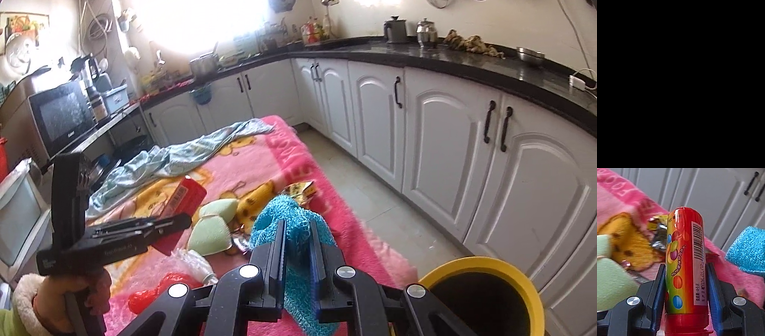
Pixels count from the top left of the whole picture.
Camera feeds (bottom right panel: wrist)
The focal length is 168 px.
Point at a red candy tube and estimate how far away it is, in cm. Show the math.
Pixel: (685, 264)
Edges: (665, 274), (706, 274)
Apparent size = 706 - 665 = 41 px
Actual size ≈ 2.6 cm
Distance = focal length · actual size / apparent size = 168 · 2.6 / 41 = 10.7 cm
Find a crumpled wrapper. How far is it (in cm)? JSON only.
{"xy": [659, 231], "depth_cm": 30.3}
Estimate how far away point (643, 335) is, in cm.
6.7
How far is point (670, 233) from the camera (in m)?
0.115
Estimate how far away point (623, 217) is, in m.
0.328
